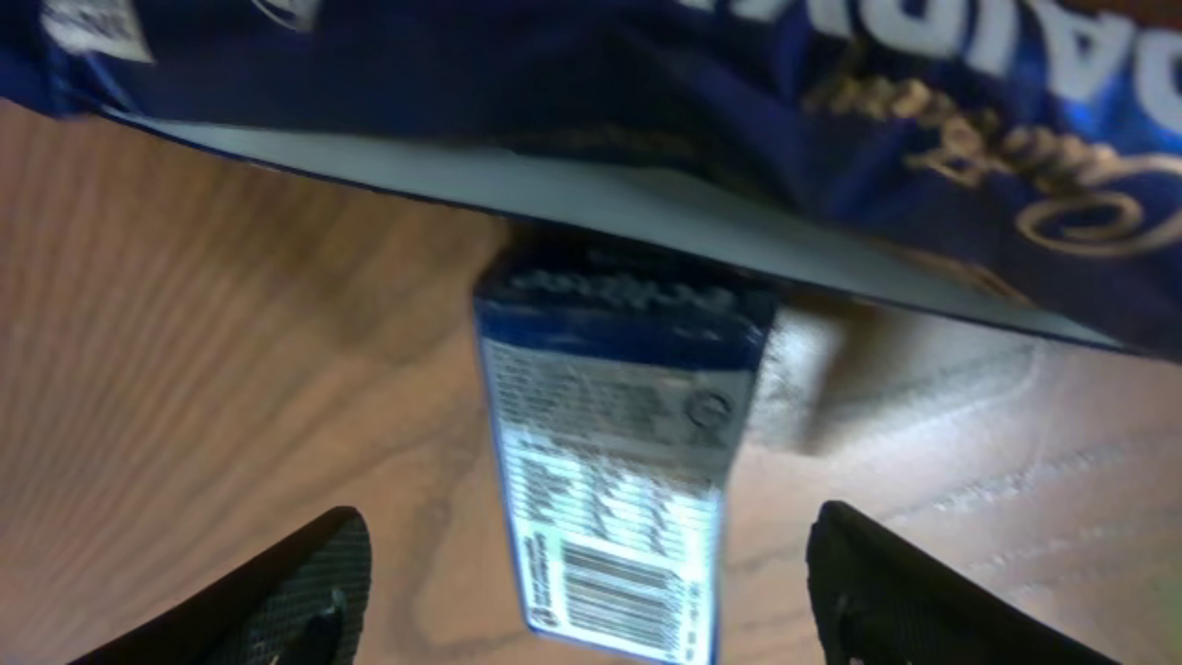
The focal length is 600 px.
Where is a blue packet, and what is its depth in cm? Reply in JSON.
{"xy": [621, 331], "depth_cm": 7.2}
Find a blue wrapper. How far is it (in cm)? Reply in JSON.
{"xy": [957, 126], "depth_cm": 4.9}
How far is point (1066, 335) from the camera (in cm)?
6.7
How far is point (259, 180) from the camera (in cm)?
10.0
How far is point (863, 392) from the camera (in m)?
0.096
